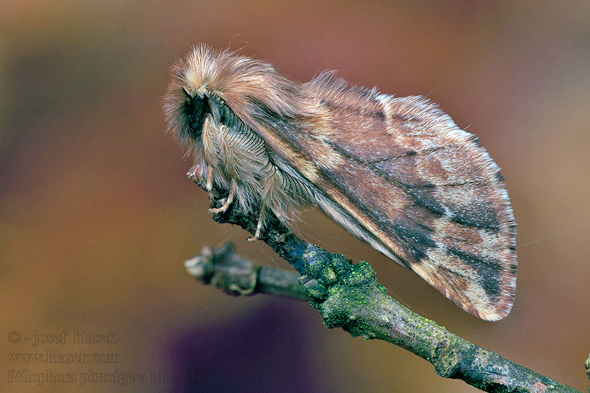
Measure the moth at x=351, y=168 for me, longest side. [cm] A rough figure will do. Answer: 2
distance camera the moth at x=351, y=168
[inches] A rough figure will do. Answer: 1
